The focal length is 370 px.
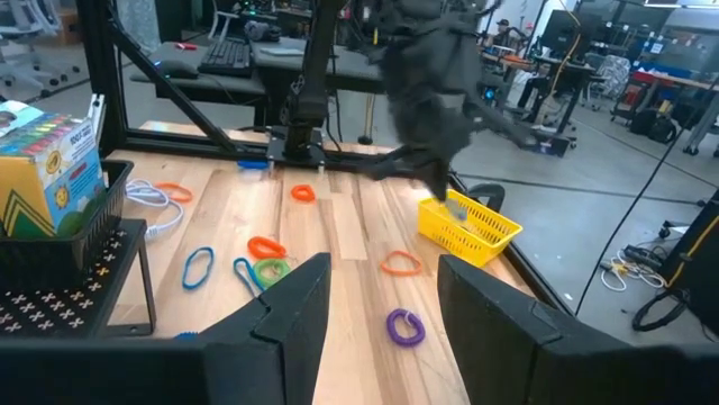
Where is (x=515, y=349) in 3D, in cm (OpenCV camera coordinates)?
(2.9, 2.6, 6.6)

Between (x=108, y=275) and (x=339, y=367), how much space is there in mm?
238

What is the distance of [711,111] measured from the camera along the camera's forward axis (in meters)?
4.66

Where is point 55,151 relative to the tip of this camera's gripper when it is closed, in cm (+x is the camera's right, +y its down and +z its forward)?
(-18.6, -5.0, 10.2)

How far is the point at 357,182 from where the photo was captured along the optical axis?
77.9cm

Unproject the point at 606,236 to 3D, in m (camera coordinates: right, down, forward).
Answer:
(1.805, 0.233, 2.609)

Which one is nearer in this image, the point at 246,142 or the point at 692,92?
the point at 246,142

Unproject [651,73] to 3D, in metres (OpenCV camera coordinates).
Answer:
(4.096, -1.815, 5.007)

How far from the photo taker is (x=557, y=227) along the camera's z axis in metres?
2.60

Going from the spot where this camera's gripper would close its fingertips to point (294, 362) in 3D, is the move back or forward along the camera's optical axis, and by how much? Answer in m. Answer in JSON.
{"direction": "back", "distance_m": 0.041}

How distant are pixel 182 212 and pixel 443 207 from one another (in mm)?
446

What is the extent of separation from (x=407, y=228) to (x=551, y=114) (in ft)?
14.51

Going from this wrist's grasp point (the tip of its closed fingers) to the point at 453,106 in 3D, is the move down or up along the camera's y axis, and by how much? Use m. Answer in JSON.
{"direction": "up", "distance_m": 0.125}

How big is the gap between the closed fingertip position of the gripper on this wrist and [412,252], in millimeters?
495

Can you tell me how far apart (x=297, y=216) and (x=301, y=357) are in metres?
0.56

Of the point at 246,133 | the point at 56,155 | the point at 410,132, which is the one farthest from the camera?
the point at 246,133

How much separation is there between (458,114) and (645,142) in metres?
6.35

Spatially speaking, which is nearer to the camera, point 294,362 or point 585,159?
point 294,362

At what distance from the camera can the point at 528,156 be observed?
3.91m

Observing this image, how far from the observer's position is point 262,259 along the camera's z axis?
1.667 feet

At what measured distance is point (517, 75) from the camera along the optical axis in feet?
15.37

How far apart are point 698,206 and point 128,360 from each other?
192.28 inches

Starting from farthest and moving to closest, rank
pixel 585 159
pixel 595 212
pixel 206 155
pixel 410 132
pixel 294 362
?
pixel 585 159 → pixel 595 212 → pixel 206 155 → pixel 410 132 → pixel 294 362

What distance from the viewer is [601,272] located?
2186 mm

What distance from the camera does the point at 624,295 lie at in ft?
6.66

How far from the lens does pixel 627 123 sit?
5.48 meters

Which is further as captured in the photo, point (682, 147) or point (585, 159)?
point (682, 147)
